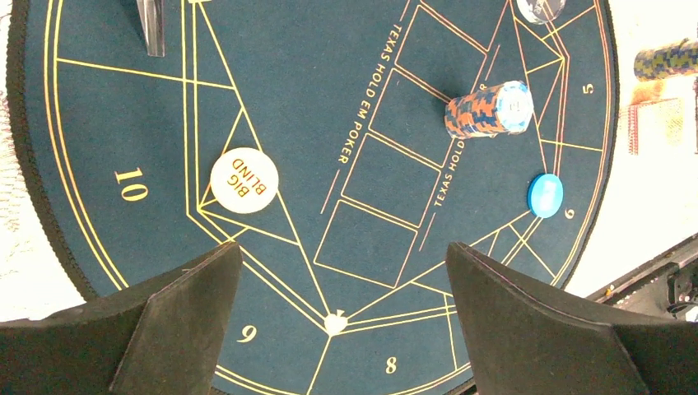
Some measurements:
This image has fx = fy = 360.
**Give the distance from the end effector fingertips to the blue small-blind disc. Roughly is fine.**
33 cm

